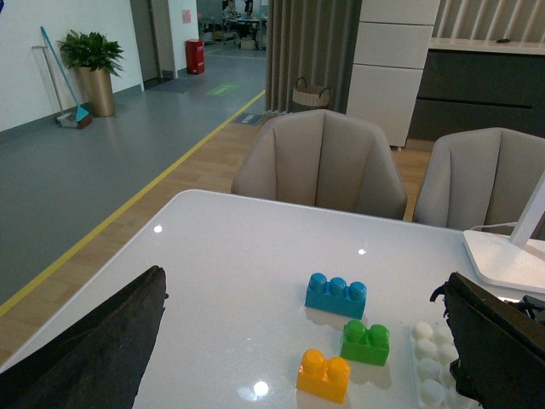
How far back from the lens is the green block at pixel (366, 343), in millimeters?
approx. 466 mm

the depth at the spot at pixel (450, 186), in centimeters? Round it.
approx. 88 cm

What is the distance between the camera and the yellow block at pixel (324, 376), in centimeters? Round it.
approx. 42 cm

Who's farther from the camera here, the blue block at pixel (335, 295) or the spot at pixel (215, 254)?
the spot at pixel (215, 254)

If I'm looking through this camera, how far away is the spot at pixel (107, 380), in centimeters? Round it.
approx. 7 cm

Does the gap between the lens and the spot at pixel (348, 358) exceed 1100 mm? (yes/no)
no

